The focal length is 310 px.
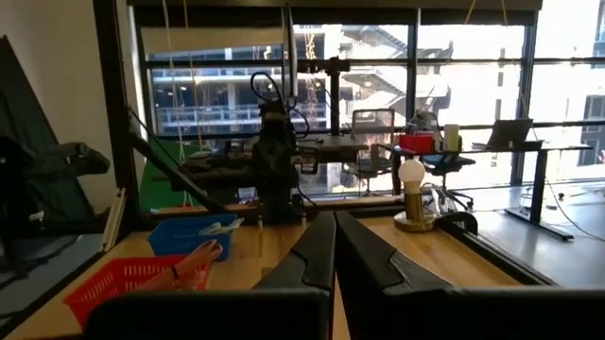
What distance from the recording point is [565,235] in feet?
8.519

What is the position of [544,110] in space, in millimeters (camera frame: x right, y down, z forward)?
(2949, -741, 3774)

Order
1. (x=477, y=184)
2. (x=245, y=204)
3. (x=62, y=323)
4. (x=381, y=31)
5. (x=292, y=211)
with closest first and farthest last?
(x=62, y=323) → (x=292, y=211) → (x=245, y=204) → (x=381, y=31) → (x=477, y=184)

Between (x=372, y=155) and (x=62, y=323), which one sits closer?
(x=62, y=323)

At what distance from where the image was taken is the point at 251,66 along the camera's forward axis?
135.73 inches

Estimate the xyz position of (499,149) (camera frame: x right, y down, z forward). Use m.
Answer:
(1.565, -0.169, 2.486)

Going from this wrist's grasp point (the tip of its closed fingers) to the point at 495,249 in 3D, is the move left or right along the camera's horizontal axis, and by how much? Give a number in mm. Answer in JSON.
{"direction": "right", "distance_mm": 331}

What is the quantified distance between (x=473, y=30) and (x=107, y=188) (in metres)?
4.490

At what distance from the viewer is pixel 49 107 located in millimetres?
2834

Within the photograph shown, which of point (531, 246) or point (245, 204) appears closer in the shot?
point (245, 204)

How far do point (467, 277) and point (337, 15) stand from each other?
3.515 meters

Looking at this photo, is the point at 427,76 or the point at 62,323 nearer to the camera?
the point at 62,323

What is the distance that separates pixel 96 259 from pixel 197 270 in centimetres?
30.1

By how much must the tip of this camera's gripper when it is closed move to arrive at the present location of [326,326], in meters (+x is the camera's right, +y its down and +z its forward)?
(-0.008, 0.001, -0.072)

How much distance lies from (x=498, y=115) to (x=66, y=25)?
4711 millimetres

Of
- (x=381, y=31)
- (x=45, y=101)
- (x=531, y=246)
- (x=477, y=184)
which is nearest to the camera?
(x=531, y=246)

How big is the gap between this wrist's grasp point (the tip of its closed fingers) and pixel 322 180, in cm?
329.1

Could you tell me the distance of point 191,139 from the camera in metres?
3.506

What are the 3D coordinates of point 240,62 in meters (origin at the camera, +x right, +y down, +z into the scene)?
(-0.761, -1.210, 3.429)

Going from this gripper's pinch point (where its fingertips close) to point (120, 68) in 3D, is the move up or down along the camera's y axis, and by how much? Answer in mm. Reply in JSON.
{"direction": "up", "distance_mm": 244}

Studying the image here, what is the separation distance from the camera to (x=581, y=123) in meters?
3.807

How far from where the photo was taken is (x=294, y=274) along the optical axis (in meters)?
0.063

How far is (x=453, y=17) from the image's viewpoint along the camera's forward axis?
3.574 metres

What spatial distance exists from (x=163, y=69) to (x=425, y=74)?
3.018 metres

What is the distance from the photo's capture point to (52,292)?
481mm

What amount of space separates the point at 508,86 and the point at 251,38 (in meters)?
3.129

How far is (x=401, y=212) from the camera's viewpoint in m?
0.765
